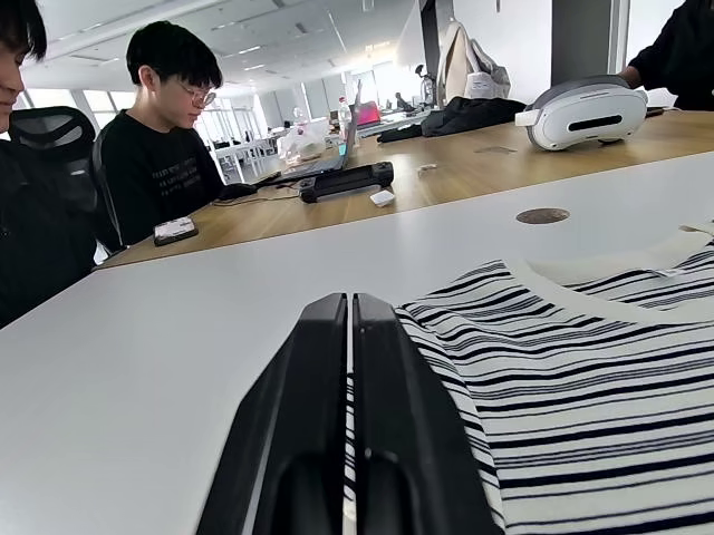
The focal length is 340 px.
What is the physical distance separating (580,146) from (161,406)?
754 mm

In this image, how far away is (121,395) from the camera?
24.4 centimetres

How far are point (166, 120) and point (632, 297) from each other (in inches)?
44.91

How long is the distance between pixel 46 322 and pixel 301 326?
0.50m

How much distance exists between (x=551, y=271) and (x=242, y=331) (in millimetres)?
257

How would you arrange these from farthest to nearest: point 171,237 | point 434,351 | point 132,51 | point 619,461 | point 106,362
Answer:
point 132,51
point 171,237
point 106,362
point 434,351
point 619,461

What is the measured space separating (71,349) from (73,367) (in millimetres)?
42

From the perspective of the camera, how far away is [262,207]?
0.75 meters

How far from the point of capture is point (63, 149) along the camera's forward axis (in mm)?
1081

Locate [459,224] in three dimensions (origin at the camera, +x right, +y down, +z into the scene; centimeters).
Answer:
(12.0, -7.6, 40.6)

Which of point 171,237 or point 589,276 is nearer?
point 589,276

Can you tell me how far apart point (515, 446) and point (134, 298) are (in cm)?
44.4

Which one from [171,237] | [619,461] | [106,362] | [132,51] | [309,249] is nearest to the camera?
[619,461]

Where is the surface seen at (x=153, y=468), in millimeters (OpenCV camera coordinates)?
(-110, 97, 181)

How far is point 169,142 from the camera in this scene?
0.98 meters

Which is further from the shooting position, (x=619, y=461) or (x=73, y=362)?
(x=73, y=362)

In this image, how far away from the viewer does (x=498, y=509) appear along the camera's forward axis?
0.413 feet

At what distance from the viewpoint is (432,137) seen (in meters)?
1.22

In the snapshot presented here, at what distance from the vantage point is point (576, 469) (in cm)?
13.4

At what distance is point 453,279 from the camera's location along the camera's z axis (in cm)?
29.1

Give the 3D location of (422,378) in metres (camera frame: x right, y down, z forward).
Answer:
(0.012, 0.017, 0.064)

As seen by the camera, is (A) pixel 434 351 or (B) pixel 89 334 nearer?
(A) pixel 434 351

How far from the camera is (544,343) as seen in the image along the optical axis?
200mm
